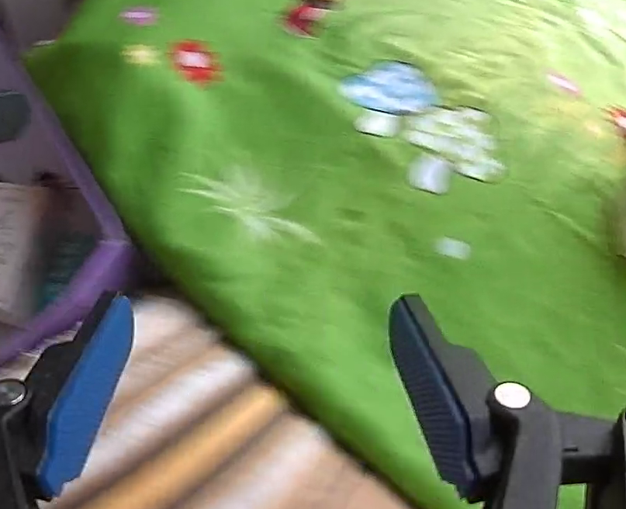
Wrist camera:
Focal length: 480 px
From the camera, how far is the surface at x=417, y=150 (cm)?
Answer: 24.7 cm
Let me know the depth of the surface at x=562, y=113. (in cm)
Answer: 26.5 cm
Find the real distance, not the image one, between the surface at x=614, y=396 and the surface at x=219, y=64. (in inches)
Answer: 11.1 in
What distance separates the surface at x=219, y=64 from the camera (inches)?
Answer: 10.3 in
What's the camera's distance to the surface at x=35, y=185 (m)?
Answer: 0.300 m
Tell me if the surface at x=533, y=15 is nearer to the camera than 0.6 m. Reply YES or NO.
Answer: YES
